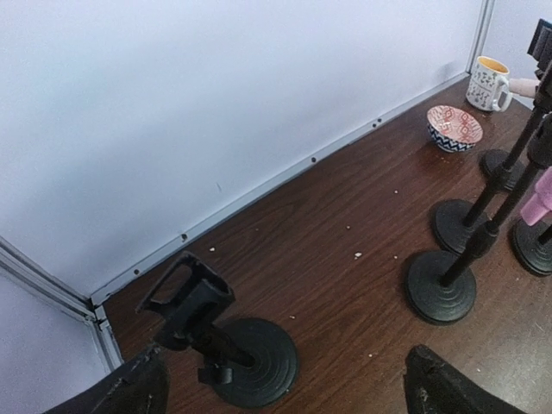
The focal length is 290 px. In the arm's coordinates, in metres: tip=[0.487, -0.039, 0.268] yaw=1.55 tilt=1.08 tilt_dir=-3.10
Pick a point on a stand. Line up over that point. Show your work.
Stand: pixel (250, 355)
Spot straight below the gripper: (310, 394)
Offset right in the image ≈ -0.065 m
Offset up in the image ≈ 0.042 m
Image right, in the arm's axes = (cos(yaw), sin(yaw)) = (cos(1.55), sin(1.55)) = (0.021, 1.000)
Image up, in the arm's axes = (-sin(yaw), cos(yaw)) = (-1.000, 0.021)
Move = offset right × image right + offset up × image up = -0.065 × (0.021, 1.000) + 0.042 × (-1.000, 0.021) = (-0.043, -0.064) m
Target = tip + move = (0.487, -0.039) + (-0.043, -0.064) = (0.444, -0.103) m
Length of the move = √((-0.043)² + (-0.064)²) = 0.077 m
Lined up already (within 0.02 m)? 0.077 ≥ 0.02, so no
